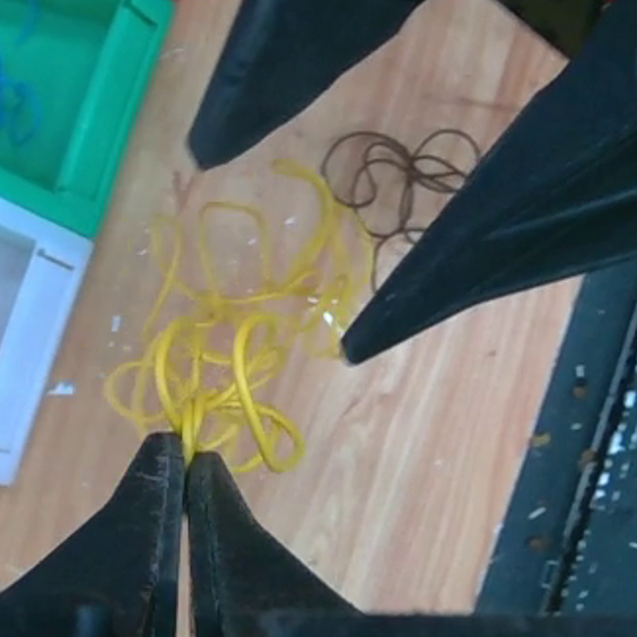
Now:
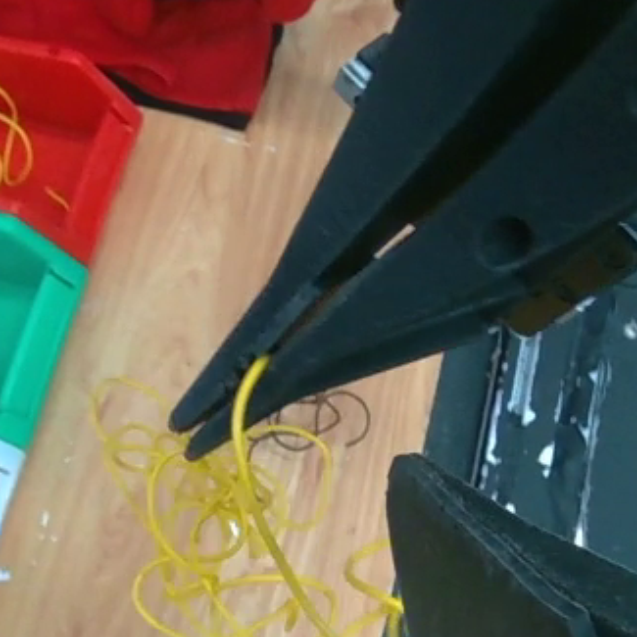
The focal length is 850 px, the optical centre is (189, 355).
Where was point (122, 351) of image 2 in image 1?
hidden
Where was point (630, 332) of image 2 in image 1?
out of view
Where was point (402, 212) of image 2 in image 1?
moved
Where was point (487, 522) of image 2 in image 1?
on the gripper
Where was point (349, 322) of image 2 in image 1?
moved
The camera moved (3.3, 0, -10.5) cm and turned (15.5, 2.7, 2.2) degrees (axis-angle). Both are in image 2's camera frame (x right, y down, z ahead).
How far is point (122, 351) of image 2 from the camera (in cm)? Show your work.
Same point in image 1: hidden, so can't triangulate
Depth: about 55.1 cm
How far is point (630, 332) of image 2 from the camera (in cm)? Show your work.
Same point in image 1: out of view, so can't triangulate
Depth: about 55.3 cm
